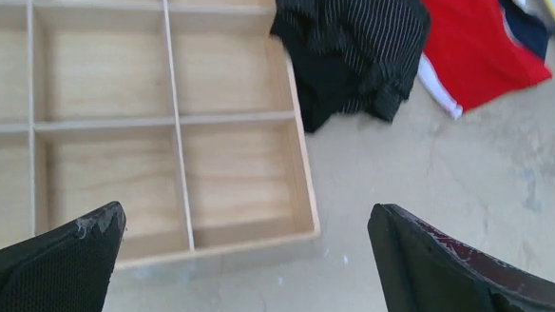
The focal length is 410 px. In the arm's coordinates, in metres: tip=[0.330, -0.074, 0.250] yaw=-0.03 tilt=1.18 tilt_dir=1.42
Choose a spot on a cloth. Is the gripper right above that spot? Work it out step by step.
Cloth: pixel (353, 16)
Going straight down, the gripper lands at: (196, 251)
Gap right in the image ≈ 0.139 m
Gap up in the image ≈ 0.235 m
Image right, in the arm's axes = (cos(yaw), sin(yaw)) = (cos(-0.03), sin(-0.03)) = (1.000, -0.030)
Image up, in the arm's axes = (-sin(yaw), cos(yaw)) = (0.030, 1.000)
Move = gap right * image right + gap up * image up = 0.139 * (1.000, -0.030) + 0.235 * (0.030, 1.000) = (0.146, 0.231) m
Goal = tip + move = (0.330, -0.074) + (0.146, 0.231) = (0.476, 0.157) m
Length of the move = sqrt(0.146^2 + 0.231^2) = 0.273 m
Lined up (within 0.02 m)? 0.273 >= 0.02, so no
